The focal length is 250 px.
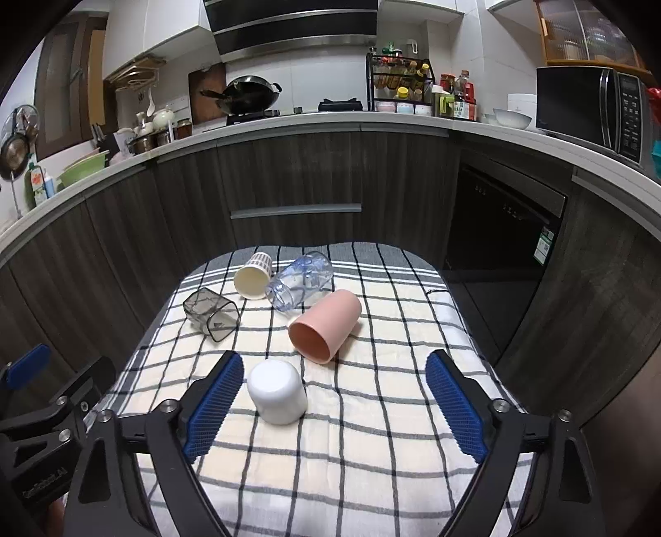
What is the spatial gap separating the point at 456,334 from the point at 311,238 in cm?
85.3

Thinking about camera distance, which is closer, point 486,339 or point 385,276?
point 385,276

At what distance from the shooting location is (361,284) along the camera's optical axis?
503 millimetres

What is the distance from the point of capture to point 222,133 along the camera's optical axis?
81.7cm

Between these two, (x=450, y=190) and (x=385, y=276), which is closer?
(x=385, y=276)

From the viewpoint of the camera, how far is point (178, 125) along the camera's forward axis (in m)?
1.104

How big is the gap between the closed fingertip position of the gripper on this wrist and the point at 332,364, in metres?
0.238

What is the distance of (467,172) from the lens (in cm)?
78.9

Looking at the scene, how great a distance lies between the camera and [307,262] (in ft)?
1.478

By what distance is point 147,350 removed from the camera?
365 millimetres

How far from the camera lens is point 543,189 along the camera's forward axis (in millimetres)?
405

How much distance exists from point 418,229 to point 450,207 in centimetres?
17.7

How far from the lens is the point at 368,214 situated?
1.047 meters

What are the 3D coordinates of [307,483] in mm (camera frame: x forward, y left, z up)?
(214, 30, -215)

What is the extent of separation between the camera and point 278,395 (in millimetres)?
251

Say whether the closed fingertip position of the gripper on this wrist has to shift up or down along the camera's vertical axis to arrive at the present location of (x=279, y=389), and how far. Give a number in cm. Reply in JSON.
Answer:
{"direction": "down", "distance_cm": 7.6}

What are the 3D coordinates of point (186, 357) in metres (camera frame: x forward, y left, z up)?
(0.359, 0.245, -0.121)

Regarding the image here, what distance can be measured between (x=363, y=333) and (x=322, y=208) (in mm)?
758

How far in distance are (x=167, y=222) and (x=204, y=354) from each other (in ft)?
3.422

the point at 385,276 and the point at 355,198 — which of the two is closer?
the point at 385,276

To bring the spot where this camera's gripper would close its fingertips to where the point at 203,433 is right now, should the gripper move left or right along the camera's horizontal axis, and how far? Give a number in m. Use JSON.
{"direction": "left", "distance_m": 0.046}

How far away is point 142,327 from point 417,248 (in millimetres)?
1320

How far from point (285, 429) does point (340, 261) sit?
1.276 ft

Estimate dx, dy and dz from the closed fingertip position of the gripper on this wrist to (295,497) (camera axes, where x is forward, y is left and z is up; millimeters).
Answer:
(69, 43, -190)

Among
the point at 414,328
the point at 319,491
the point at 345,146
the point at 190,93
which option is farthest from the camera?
the point at 190,93

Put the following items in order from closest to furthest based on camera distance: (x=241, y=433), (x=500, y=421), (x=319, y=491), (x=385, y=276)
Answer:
(x=500, y=421) → (x=319, y=491) → (x=241, y=433) → (x=385, y=276)

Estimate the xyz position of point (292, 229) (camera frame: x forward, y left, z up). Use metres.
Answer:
(1.096, 0.185, 0.243)
